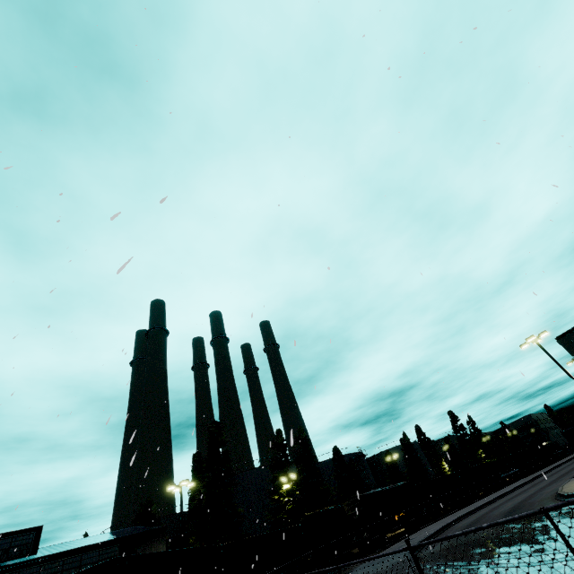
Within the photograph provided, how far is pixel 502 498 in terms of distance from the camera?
36969mm

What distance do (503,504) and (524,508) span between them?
9.03 m

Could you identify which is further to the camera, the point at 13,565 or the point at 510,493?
the point at 510,493

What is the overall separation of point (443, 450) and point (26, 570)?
89.3 metres

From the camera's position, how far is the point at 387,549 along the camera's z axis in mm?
28656

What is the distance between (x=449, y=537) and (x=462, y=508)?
55.3 meters

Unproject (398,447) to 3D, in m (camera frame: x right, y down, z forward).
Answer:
(27.28, 39.12, 70.12)

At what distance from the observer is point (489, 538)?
16.9m

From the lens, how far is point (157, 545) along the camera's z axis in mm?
26609

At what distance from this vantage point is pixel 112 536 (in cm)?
2730

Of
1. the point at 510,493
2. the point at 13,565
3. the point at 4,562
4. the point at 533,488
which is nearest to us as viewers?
the point at 13,565

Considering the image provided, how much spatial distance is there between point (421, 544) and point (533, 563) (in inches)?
375

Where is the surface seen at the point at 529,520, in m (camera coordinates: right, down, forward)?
(14.75, 14.21, 17.45)

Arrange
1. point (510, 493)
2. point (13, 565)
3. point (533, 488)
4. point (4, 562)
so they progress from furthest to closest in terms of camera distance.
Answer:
point (510, 493) > point (533, 488) > point (4, 562) > point (13, 565)

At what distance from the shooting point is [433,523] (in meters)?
37.3

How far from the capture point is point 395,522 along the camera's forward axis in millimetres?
33875

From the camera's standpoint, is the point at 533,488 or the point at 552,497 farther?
the point at 533,488

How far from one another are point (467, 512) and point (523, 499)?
279 inches

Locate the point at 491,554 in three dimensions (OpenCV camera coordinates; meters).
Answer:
(9.46, 12.36, 13.25)

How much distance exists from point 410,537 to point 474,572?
2668 centimetres

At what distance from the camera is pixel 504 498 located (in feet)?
118

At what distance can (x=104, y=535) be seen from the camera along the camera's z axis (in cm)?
3005
